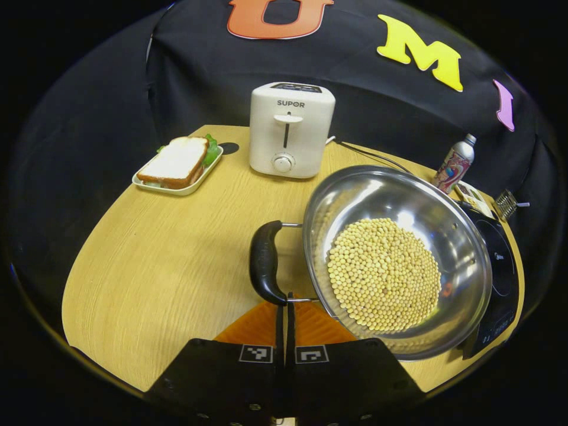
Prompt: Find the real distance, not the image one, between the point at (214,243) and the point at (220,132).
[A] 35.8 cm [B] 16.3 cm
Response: A

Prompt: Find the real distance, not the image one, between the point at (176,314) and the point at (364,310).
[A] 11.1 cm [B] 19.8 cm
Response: B

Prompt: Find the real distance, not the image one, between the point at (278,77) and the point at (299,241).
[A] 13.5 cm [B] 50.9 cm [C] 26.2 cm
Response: B

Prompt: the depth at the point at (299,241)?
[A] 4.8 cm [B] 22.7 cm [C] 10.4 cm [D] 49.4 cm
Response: B

